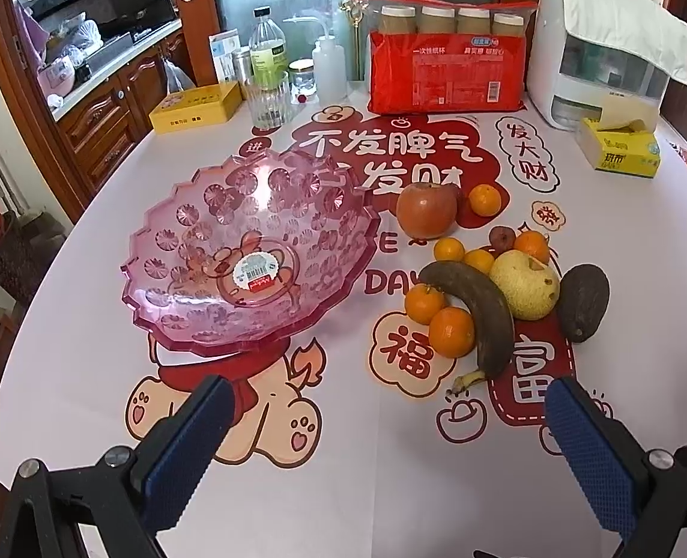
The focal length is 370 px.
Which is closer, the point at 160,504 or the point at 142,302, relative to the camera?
the point at 160,504

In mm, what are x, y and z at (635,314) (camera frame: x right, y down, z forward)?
(329, 42, 323)

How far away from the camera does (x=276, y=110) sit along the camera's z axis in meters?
0.600

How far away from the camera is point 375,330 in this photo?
1.163 feet

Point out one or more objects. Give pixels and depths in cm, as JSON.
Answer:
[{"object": "tabletop", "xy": [659, 251], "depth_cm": 37.0}, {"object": "pear", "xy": [526, 284], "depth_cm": 30.3}]

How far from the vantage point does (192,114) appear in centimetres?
64.1

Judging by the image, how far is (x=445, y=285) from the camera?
0.342 metres

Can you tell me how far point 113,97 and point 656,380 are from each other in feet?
6.358

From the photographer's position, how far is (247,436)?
11.85 inches

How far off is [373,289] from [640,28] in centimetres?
60.6

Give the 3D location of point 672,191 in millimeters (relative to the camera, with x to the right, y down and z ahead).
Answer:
(564, -153, 438)

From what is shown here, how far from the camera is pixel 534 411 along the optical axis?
0.284 metres

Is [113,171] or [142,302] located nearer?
[142,302]

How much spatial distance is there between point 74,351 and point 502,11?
82.4 centimetres

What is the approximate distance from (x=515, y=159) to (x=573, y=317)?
0.306m

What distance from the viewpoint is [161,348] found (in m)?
0.364

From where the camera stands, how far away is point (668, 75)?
15.26 inches

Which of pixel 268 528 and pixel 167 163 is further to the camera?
pixel 167 163
